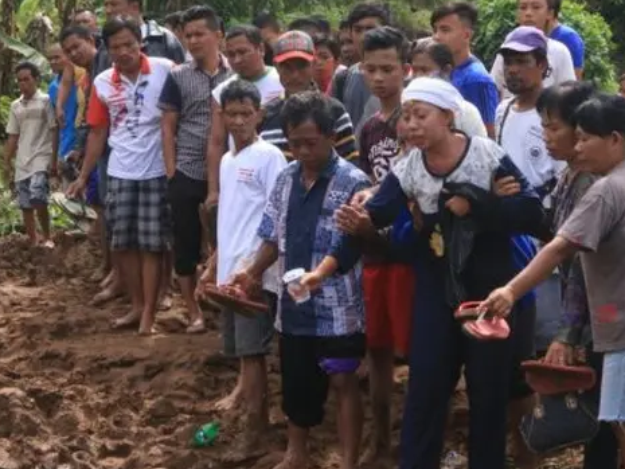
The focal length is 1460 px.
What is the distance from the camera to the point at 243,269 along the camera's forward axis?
676 cm

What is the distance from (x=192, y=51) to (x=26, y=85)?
310cm

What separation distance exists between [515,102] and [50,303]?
15.4ft

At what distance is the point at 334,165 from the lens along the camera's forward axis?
6.36 m

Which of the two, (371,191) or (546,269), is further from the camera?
(371,191)

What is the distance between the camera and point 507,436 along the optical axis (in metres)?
6.49

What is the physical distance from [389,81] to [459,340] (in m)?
1.28

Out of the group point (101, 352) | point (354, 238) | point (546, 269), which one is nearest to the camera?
point (546, 269)

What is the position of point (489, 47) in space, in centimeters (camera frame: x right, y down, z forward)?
(197, -208, 1626)

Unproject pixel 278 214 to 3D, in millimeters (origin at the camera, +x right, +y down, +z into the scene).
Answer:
(-152, -91, 6571)

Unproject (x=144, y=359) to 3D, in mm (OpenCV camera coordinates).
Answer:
(-1005, 747, 8684)

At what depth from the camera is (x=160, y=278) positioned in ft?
30.0

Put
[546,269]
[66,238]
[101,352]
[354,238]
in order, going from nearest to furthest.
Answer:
[546,269] → [354,238] → [101,352] → [66,238]

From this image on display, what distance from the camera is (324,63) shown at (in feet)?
28.9

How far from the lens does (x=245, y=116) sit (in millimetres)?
6987

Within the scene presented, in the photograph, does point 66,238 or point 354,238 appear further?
point 66,238

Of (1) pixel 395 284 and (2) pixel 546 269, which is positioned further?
(1) pixel 395 284

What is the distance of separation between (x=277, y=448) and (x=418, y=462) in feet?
3.96

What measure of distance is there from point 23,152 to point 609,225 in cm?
680

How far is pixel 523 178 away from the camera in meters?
5.81

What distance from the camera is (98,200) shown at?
10147mm

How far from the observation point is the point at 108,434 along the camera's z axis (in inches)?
309

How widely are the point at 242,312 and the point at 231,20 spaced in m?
12.1
